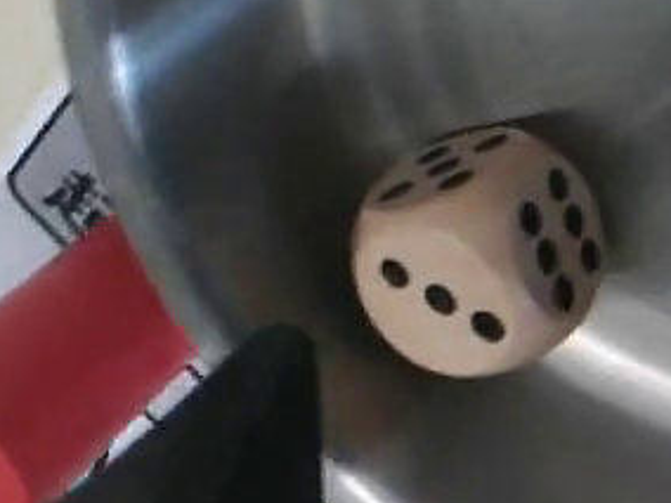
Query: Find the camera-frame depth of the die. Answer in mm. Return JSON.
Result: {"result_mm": 164}
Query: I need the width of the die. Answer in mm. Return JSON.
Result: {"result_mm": 39}
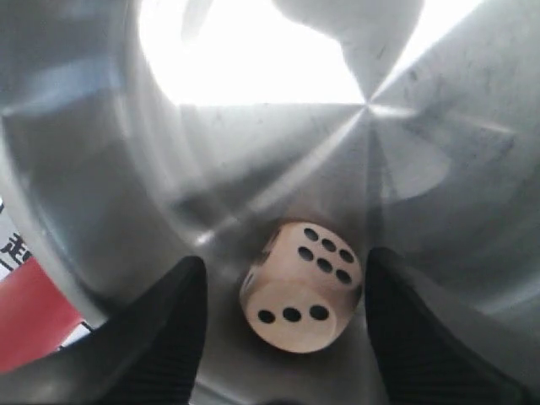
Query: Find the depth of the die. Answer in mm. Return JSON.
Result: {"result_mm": 111}
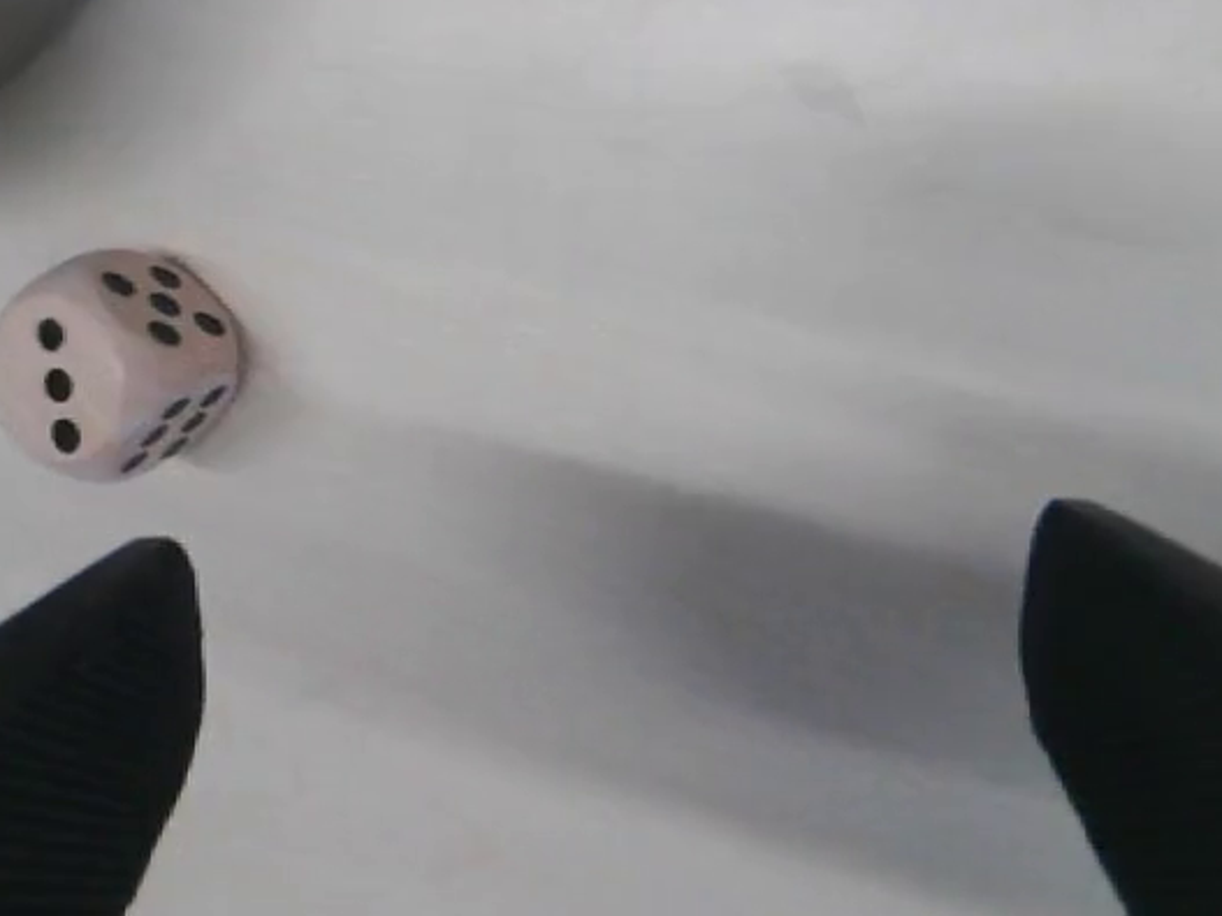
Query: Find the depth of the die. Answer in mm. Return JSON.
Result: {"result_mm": 177}
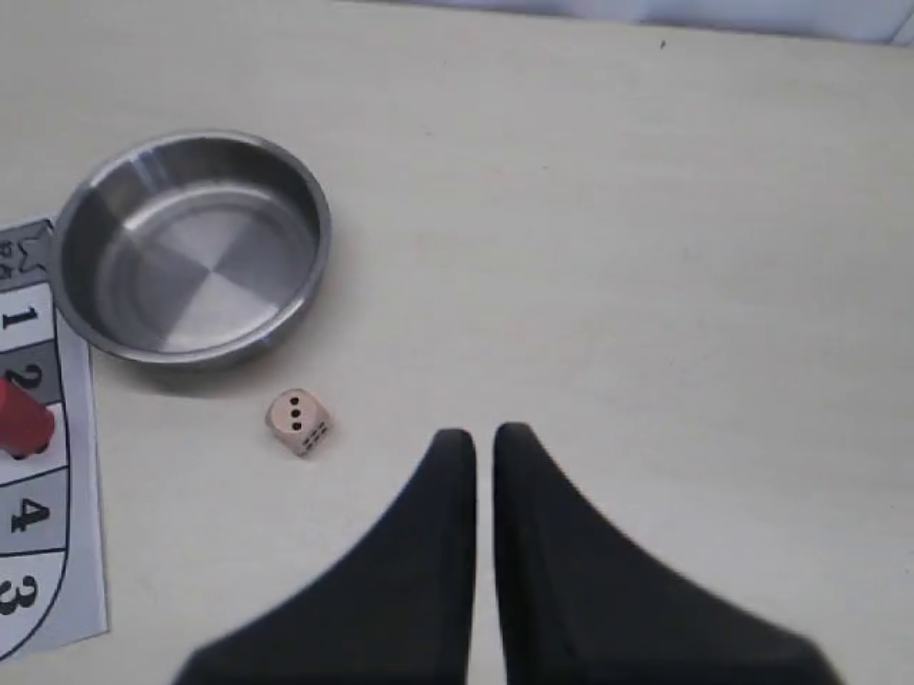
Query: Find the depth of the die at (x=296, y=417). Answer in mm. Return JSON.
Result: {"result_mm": 430}
